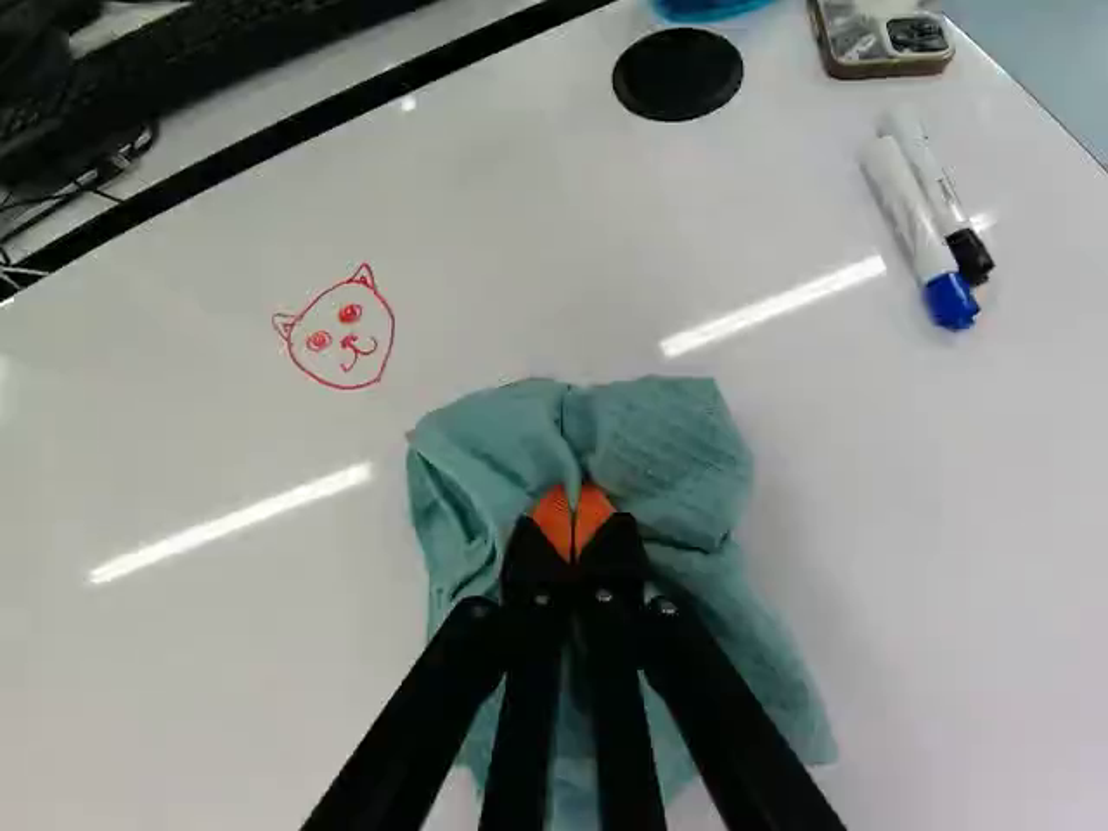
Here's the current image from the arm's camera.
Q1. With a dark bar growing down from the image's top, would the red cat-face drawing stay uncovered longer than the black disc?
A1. Yes

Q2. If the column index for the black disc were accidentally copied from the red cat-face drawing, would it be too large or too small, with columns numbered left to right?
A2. Too small

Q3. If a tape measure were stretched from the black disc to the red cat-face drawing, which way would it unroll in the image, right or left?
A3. Left

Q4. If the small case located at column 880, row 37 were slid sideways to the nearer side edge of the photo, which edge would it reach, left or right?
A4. Right

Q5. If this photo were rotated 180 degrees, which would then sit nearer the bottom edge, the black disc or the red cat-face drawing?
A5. The black disc

